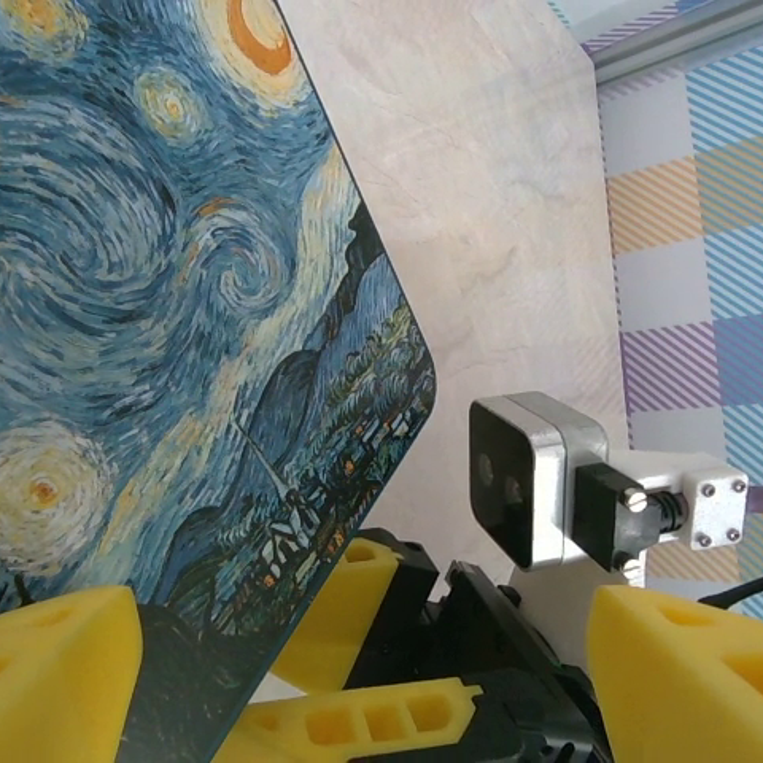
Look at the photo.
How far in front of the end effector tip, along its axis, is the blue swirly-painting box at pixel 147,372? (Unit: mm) 33 mm or so.
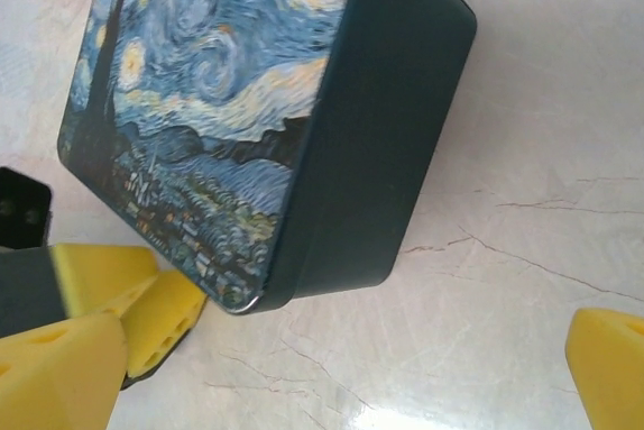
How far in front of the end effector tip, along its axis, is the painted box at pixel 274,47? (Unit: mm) 66 mm or so.
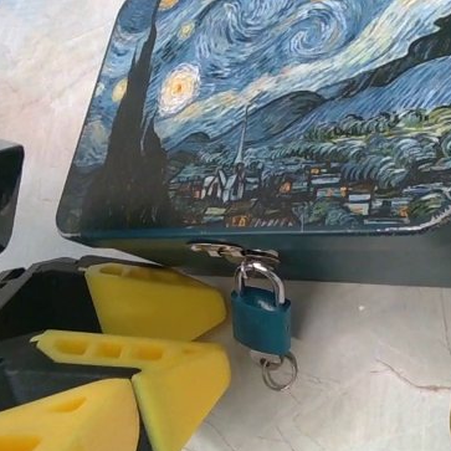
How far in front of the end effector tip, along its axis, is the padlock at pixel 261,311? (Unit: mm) 84 mm or so.
